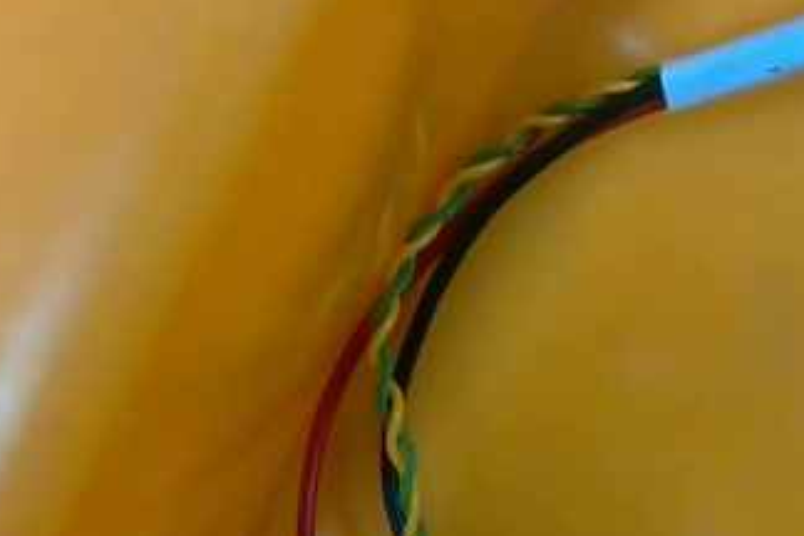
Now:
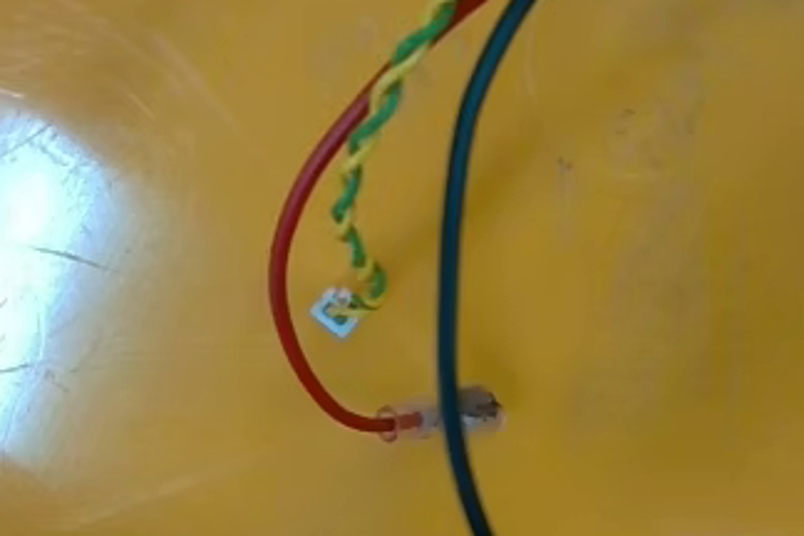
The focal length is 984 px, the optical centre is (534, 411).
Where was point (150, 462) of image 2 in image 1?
out of view
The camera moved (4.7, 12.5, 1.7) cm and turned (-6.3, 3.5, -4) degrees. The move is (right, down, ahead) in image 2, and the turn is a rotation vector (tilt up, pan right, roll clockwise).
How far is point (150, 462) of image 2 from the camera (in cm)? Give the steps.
Match in image 1: out of view, so can't triangulate
Estimated depth ≈ 15.5 cm
